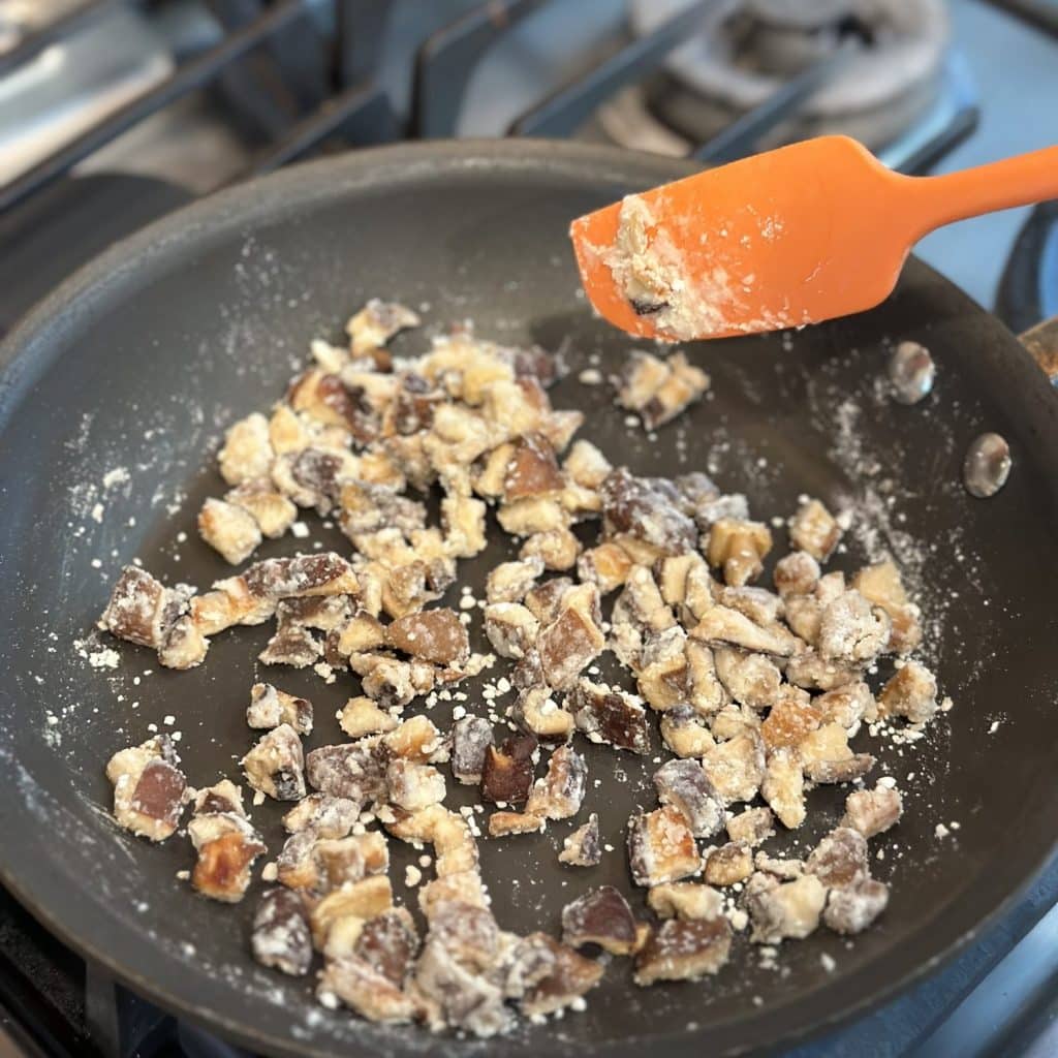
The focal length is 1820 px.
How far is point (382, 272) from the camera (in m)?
0.52
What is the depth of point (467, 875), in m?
0.41
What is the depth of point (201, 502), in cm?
48.6
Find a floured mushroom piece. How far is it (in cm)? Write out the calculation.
Pixel: (148, 788)
Edge pixels: (145, 742), (151, 840)
Apparent span = √((151 − 145)² + (840 − 742)²) = 98 px
Physical span ≈ 2.3 cm
Distance = focal length × physical span ÷ apparent span = 1820 × 2.3 ÷ 98 = 42.7 cm
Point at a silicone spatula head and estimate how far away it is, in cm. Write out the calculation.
Pixel: (751, 245)
Edge pixels: (583, 279), (920, 210)
Apparent span = √((920 − 583)² + (279 − 210)²) = 344 px
Physical span ≈ 8.4 cm
Distance = focal length × physical span ÷ apparent span = 1820 × 8.4 ÷ 344 = 44.4 cm
